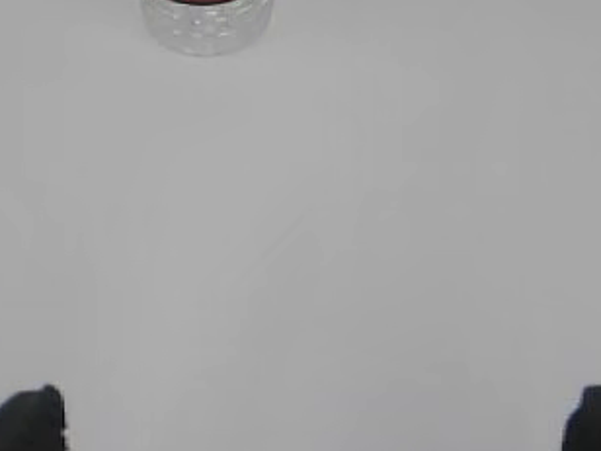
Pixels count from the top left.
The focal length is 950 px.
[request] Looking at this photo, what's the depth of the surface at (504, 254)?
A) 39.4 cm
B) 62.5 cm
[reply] A)
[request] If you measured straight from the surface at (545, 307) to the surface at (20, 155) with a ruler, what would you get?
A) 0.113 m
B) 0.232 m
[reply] B)
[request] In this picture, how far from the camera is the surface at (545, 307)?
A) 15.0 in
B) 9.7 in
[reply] A)
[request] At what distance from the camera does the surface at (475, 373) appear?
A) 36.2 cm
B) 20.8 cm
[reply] A)
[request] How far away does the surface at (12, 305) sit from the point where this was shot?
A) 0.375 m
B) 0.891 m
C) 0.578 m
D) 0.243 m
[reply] A)
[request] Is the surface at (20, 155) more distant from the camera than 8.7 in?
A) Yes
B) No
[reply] A)
